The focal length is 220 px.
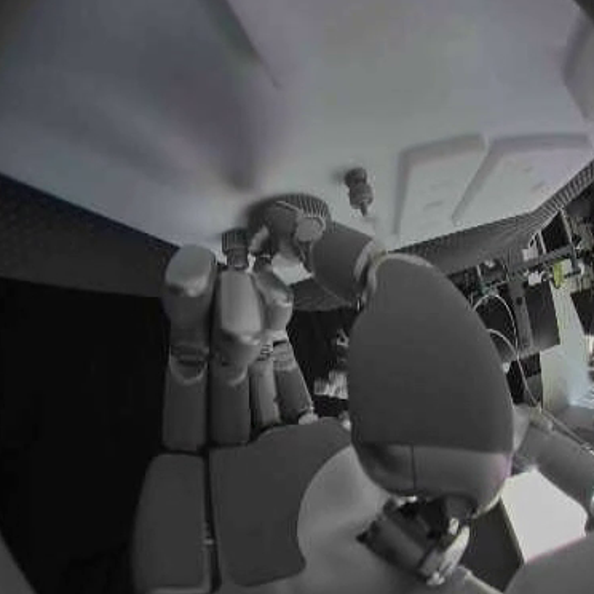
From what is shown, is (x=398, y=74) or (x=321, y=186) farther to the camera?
(x=321, y=186)

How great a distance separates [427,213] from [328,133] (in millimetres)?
121

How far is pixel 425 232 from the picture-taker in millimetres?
203

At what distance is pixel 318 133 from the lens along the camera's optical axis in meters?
0.09

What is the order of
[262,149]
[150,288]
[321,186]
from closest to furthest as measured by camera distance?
[262,149] → [321,186] → [150,288]

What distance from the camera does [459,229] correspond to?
208 mm

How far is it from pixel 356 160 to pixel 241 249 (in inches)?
3.45

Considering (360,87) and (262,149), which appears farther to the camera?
(262,149)

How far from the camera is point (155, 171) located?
0.08m

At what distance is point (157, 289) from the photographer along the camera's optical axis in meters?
0.22

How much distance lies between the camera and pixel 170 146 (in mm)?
73

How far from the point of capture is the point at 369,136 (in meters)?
0.09

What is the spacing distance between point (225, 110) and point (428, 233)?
0.23m

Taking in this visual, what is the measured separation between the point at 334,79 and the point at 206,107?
1.85 inches

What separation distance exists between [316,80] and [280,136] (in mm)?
27

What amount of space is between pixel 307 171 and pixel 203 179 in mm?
54

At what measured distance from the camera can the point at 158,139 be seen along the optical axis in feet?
0.22

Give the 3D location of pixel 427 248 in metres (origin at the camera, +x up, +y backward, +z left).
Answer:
(0.058, -0.276, -0.191)

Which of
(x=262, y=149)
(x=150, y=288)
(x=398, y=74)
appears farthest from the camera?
(x=150, y=288)

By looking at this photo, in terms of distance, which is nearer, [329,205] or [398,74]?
[398,74]

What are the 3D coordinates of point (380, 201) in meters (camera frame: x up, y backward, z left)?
(0.056, -0.144, -0.061)

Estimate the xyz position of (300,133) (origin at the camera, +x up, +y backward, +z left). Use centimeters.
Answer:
(5.7, -8.4, -0.1)

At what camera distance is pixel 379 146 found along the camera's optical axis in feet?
0.31
